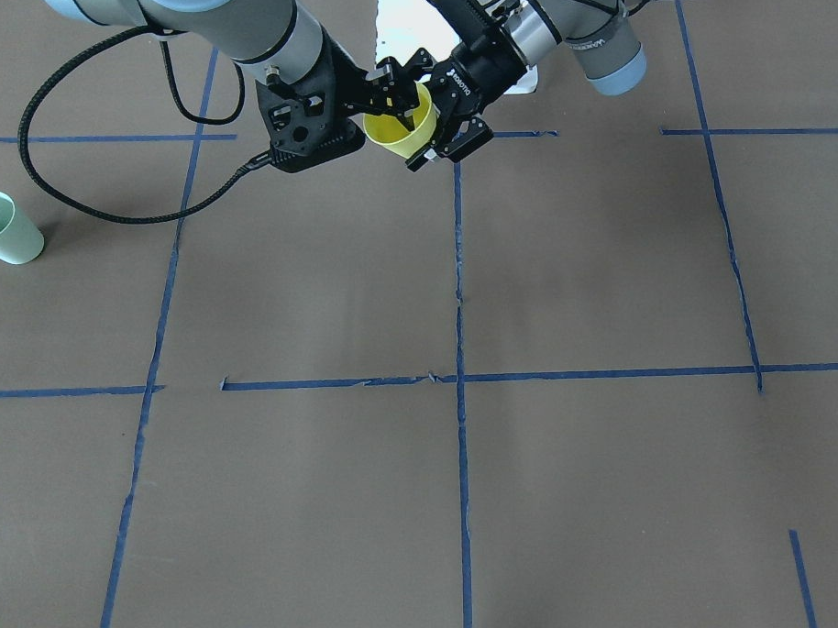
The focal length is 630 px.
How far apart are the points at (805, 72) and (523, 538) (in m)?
0.892
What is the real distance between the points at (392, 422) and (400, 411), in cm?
1.6
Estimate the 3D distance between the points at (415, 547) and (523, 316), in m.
0.327
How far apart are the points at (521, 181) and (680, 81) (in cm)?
34.3
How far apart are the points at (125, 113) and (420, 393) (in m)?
0.656
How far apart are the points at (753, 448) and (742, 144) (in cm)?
48.8
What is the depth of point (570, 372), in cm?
84.5
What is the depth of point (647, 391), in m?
0.840
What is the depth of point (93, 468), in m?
0.771
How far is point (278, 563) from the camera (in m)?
0.735
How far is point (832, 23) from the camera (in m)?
1.131
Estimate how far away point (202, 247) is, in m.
0.893
